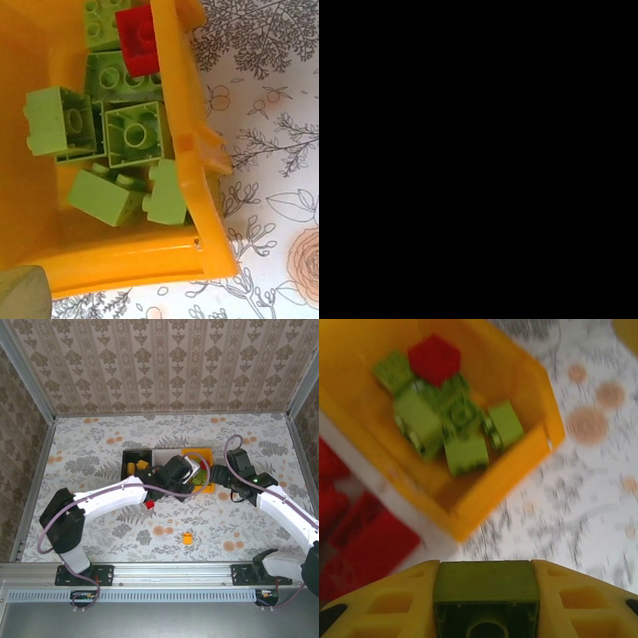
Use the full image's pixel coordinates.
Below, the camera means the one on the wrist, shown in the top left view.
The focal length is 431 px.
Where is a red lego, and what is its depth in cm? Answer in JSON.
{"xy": [142, 37], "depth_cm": 22.7}
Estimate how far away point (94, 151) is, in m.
0.23
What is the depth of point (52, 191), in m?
0.26
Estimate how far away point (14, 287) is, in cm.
7.9
